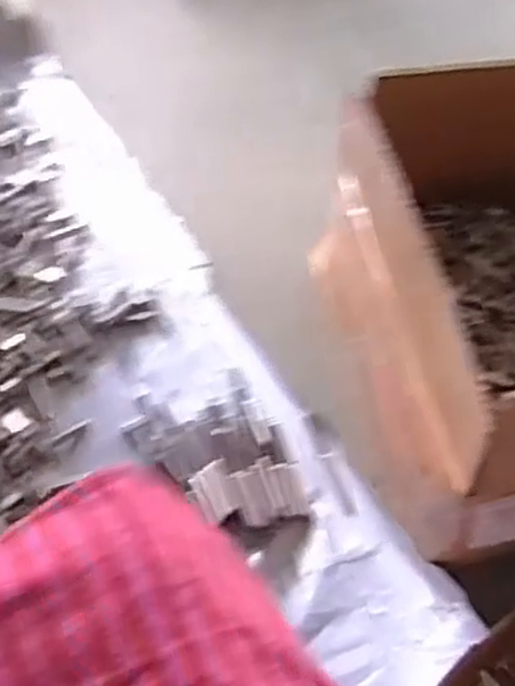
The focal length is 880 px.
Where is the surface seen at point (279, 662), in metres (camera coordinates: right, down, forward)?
(0.010, 0.140, 0.379)

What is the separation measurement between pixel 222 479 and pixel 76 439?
0.474ft

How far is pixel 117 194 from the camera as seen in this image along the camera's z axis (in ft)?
3.21

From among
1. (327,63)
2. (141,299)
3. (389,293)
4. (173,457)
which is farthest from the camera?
(327,63)

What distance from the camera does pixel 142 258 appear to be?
95.1cm

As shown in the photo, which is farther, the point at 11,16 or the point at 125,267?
the point at 11,16

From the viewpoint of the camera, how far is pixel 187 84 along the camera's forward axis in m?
1.23

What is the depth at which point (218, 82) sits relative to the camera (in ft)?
4.02

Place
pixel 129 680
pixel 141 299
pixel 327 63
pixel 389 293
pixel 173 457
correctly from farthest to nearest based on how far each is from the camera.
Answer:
pixel 327 63 → pixel 141 299 → pixel 173 457 → pixel 389 293 → pixel 129 680

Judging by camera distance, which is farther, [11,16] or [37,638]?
[11,16]

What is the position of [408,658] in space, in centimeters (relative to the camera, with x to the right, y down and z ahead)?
(12.8, 26.9, 73.1)

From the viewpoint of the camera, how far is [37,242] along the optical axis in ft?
3.04

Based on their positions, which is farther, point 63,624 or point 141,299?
point 141,299

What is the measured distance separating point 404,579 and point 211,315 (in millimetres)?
323

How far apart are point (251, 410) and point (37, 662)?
493 millimetres

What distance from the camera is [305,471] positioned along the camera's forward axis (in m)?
0.81

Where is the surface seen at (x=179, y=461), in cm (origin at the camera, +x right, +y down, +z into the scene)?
(-7.0, 10.8, 80.2)

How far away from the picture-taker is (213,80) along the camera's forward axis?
122.5cm

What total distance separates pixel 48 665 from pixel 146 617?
0.136 ft

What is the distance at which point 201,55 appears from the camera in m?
1.22

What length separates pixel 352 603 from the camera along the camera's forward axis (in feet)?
2.40

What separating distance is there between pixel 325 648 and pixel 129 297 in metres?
0.40

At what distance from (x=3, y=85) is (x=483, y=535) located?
74.9cm
